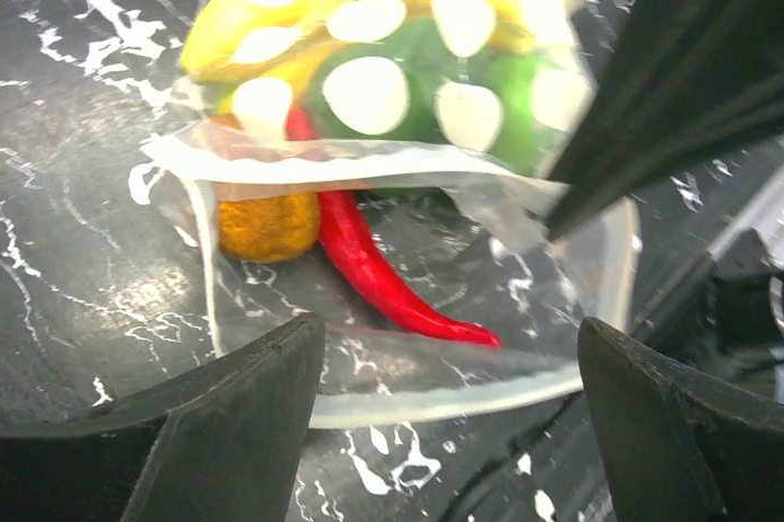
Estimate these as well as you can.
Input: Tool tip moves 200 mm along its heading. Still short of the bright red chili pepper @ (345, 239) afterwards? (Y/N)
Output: N
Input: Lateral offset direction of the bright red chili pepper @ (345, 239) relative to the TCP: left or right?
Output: The answer is left.
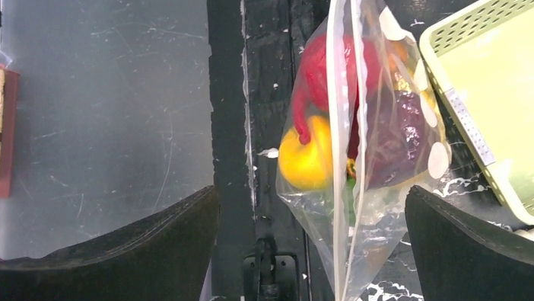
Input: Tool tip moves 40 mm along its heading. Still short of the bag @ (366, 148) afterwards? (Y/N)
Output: Y
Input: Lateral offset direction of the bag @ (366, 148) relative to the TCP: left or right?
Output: The answer is right.
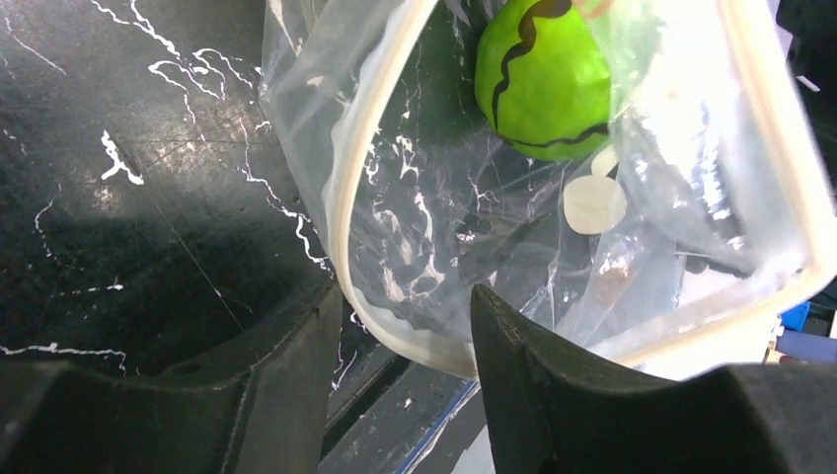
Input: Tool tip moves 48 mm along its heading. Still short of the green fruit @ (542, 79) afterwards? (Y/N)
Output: Y
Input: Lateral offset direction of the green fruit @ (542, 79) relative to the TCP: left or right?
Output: The answer is right.
